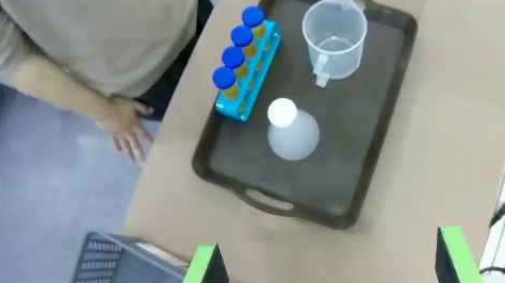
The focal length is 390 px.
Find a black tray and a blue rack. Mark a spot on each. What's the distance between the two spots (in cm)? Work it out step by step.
Black tray: pixel (321, 189), depth ≈ 61.9 cm
Blue rack: pixel (239, 110), depth ≈ 61.1 cm
Difference across the image ≈ 18.3 cm
Depth difference = 61.9 − 61.1 = 0.8 cm
Straight-line distance = √(difference across the image² + depth difference²) = √(18.3² + 0.8²) = 18.3 cm
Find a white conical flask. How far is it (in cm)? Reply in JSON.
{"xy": [293, 129], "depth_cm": 54.0}
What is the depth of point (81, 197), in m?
1.667
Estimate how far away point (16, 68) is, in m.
0.519
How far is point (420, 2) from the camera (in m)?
0.676
